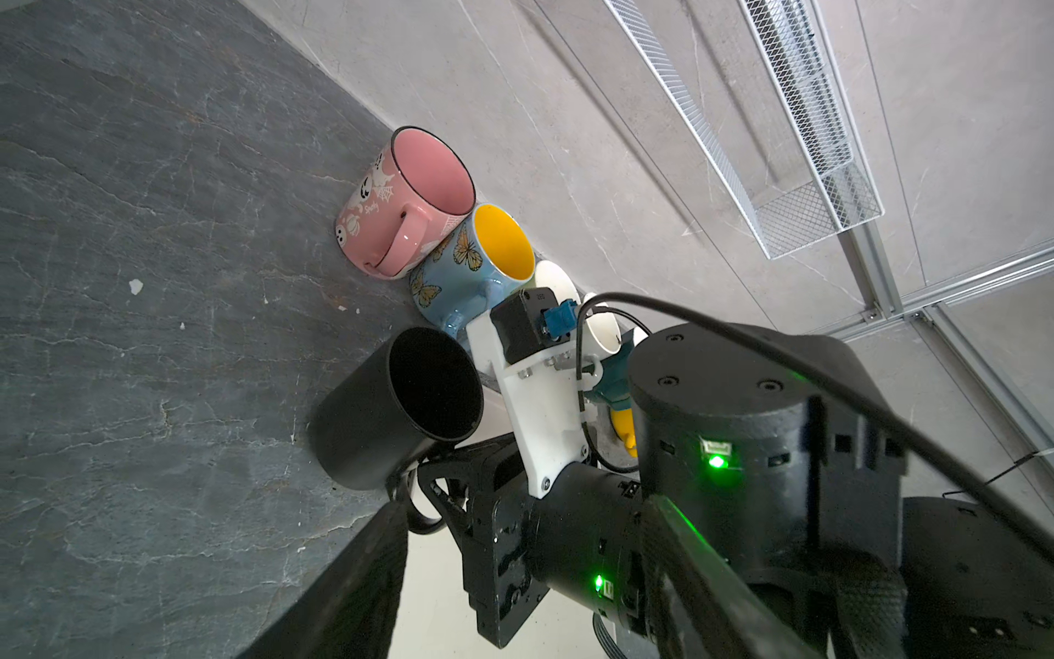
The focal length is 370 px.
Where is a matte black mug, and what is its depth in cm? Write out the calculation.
Pixel: (371, 434)
Edges: (361, 363), (423, 454)
Apparent span = √((423 − 361)² + (454 − 363)²) = 110 px
True span ≈ 6.9 cm
Depth = focal length × true span ÷ apparent span = 370 × 6.9 ÷ 110 = 23.2 cm
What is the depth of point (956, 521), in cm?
12.1
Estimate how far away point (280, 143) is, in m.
0.361
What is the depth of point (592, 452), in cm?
19.9
